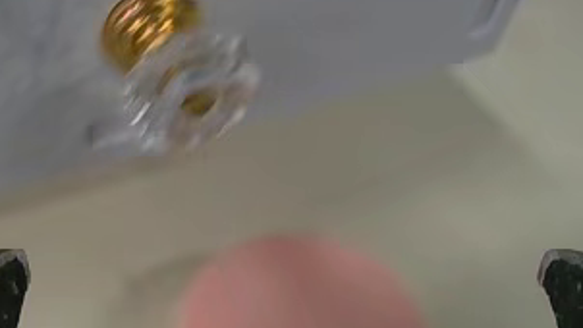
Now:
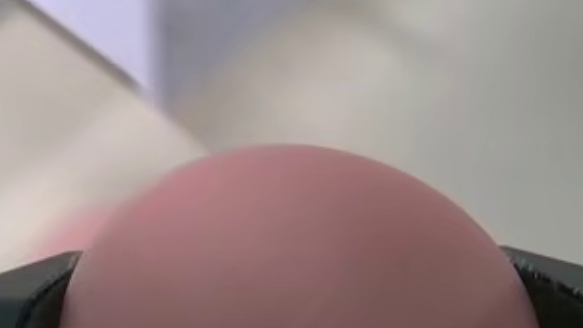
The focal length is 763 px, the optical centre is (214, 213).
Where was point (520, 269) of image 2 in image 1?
on the gripper
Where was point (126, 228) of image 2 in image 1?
moved
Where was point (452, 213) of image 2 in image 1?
moved
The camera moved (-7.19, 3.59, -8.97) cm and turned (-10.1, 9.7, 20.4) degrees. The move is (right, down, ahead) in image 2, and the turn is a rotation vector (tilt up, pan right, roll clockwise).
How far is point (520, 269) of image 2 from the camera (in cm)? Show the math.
In image 1: it moves with the camera, so can't triangulate
Estimated depth ≈ 8.6 cm
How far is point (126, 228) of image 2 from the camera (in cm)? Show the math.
In image 1: it moved, so can't triangulate
Estimated depth ≈ 8.5 cm
